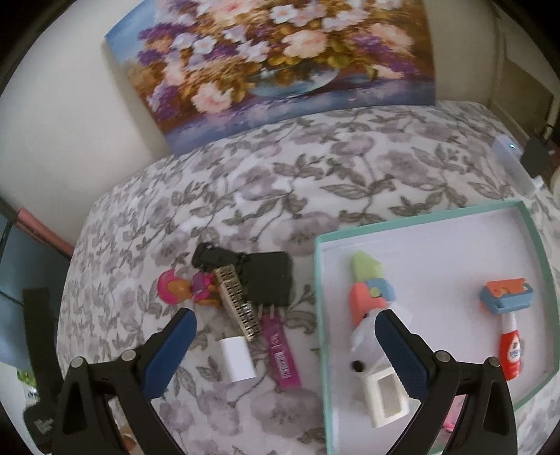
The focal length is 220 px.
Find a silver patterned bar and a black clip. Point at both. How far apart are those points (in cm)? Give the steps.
Silver patterned bar: pixel (238, 306), depth ~ 20.0 cm
Black clip: pixel (214, 257), depth ~ 23.1 cm
Offset in the image plane ~ 5.7 cm
Depth offset = 23.1 - 20.0 = 3.1 cm
Total distance = sqrt(offset in the image plane**2 + depth offset**2) = sqrt(5.7**2 + 3.1**2) = 6.5 cm
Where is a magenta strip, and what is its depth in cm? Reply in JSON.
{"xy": [284, 354], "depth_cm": 18.4}
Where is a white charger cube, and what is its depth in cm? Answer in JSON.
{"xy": [238, 361], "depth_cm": 16.6}
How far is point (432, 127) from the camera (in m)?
0.258
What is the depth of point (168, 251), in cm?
29.7
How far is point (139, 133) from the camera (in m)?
0.424
